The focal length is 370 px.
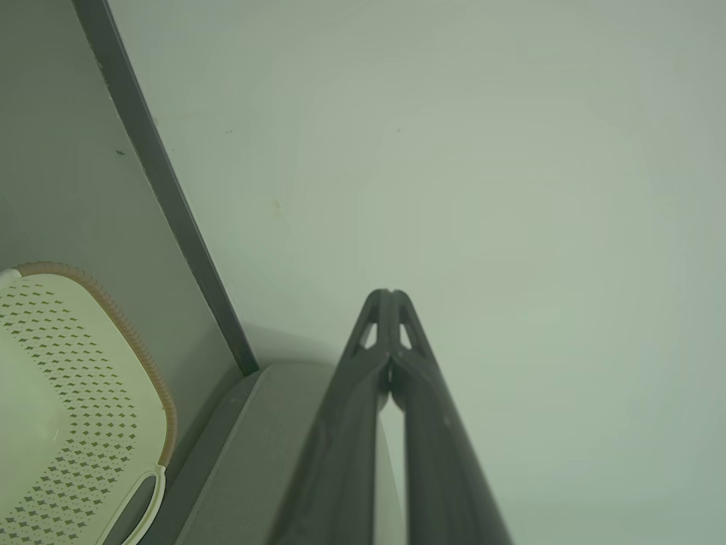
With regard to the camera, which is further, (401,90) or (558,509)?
(558,509)

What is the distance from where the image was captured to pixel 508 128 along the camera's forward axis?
49.1 cm

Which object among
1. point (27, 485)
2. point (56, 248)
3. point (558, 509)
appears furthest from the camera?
point (558, 509)

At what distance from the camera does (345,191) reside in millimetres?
579

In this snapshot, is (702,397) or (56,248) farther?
(702,397)

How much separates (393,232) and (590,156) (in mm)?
298

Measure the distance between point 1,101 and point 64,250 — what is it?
18.1 cm

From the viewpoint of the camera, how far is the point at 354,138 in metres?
0.538

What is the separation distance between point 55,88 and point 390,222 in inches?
19.03

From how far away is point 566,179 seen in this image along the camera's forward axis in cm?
50.2

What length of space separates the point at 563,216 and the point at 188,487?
0.753 meters

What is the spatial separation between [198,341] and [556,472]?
85.9 centimetres

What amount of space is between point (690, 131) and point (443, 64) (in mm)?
327

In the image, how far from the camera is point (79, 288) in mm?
349

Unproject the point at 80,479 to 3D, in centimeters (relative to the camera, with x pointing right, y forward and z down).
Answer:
(-35.0, 44.4, 25.6)

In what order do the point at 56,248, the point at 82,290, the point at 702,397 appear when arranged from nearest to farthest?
the point at 82,290 < the point at 56,248 < the point at 702,397

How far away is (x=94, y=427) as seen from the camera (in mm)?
461

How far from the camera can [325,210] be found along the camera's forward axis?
600mm

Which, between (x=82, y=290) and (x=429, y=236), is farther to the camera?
(x=429, y=236)

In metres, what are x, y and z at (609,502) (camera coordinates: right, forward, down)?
(0.620, 0.836, 0.578)

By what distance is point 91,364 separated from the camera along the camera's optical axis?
0.417 metres

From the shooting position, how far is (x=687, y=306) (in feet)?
1.801

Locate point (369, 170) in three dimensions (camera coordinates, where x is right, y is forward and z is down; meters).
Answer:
(0.012, 0.556, -0.152)
